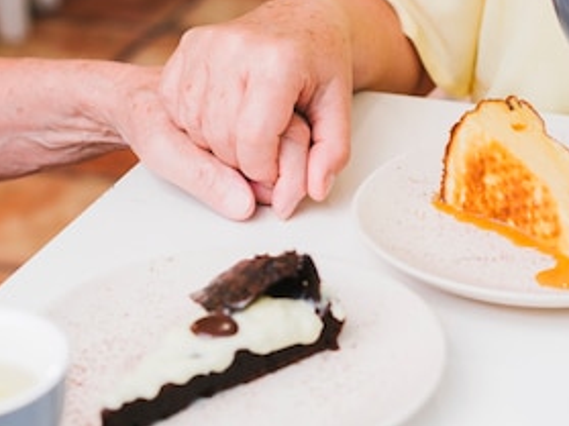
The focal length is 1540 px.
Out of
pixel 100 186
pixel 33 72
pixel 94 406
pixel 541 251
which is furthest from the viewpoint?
pixel 100 186

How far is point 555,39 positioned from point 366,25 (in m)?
0.16

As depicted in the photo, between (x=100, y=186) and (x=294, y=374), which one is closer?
(x=294, y=374)

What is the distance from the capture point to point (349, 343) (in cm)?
90

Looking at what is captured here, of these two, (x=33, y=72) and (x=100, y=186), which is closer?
(x=33, y=72)

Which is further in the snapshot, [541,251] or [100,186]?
[100,186]

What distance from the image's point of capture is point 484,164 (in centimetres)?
103

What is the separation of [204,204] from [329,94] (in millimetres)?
132

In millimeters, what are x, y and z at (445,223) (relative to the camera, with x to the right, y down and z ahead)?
(109, 7, 1048)

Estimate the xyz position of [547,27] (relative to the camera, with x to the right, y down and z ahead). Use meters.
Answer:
(0.22, -0.16, 1.32)

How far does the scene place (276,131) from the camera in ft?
3.58

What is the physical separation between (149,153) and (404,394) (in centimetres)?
36

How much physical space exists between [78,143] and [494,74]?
39 centimetres

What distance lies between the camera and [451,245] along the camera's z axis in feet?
3.35

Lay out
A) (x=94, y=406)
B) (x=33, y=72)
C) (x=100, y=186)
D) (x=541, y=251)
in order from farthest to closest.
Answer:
(x=100, y=186) > (x=33, y=72) > (x=541, y=251) > (x=94, y=406)

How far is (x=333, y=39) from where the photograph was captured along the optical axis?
1190 millimetres

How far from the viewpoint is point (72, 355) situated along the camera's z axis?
0.89 metres

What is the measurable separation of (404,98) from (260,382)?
0.45m

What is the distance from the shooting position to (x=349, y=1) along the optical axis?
1.31m

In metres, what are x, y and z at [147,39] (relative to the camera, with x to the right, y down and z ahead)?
(-0.29, -0.36, 3.22)

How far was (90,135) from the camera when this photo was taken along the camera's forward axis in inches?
49.6

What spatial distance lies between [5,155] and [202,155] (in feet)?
0.83

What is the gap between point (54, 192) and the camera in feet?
8.74
